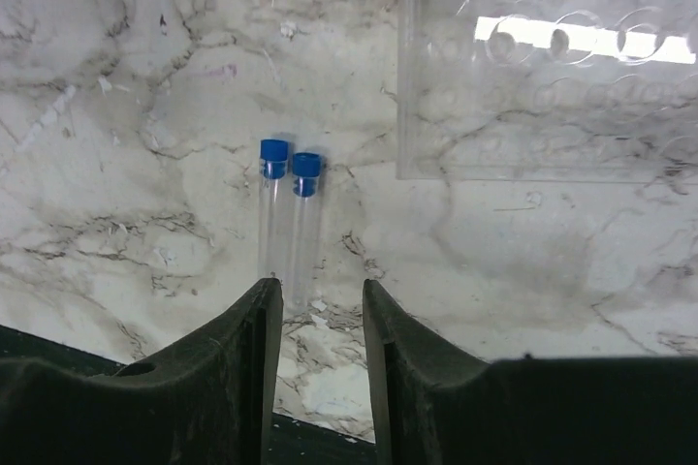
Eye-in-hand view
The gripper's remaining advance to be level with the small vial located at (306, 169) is 6.5 cm.
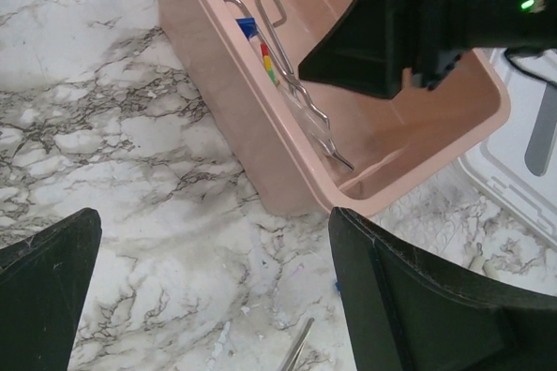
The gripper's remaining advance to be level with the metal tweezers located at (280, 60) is 30.2 cm.
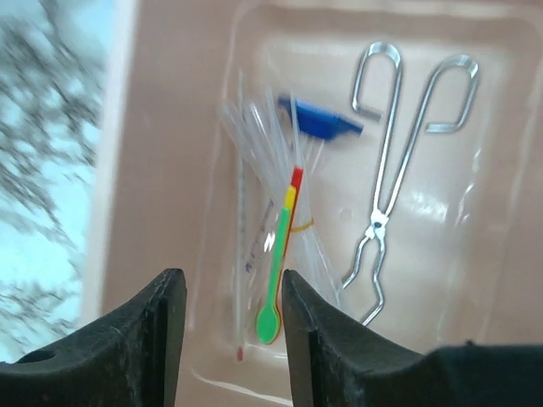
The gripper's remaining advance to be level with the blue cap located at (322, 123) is 12.2 cm.
